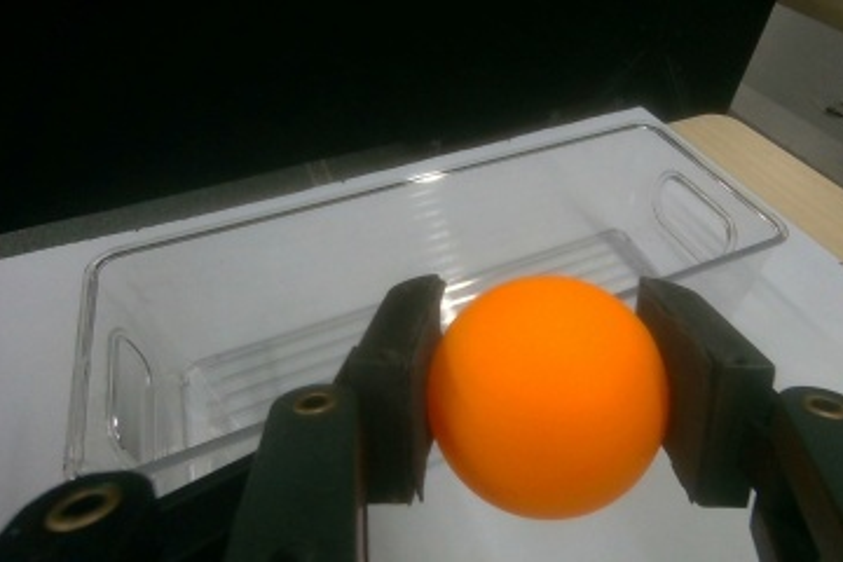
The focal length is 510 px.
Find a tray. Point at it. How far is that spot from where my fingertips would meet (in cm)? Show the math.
Where the fingertips would meet: at (531, 310), depth ≈ 11.2 cm
Tray: at (228, 307), depth ≈ 22.8 cm
Ahead = object depth − fingertip depth = 22.8 − 11.2 = 11.6 cm
Right of the fingertips ≈ -12.7 cm
Down from the fingertips ≈ 0.6 cm
Straight-line distance = √(ahead² + right² + down²) = √(11.6² + (-12.7)² + 0.6²) = 17.2 cm
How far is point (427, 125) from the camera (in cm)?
127.3
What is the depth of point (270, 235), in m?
0.211
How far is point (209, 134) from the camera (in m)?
1.037
